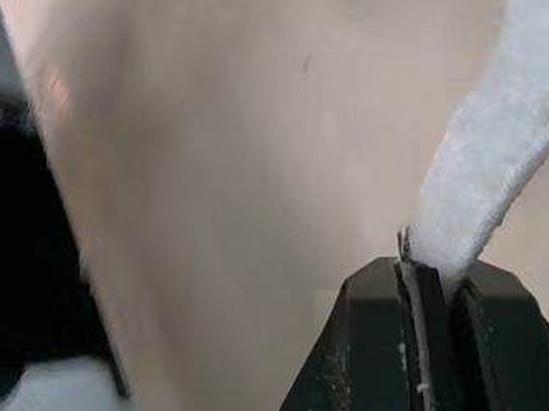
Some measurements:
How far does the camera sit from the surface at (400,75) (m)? 0.165
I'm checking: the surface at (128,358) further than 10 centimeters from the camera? yes
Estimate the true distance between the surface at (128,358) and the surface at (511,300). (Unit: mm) 179
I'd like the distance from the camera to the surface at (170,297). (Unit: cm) 21.6
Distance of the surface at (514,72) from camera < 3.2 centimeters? no
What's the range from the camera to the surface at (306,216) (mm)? 179
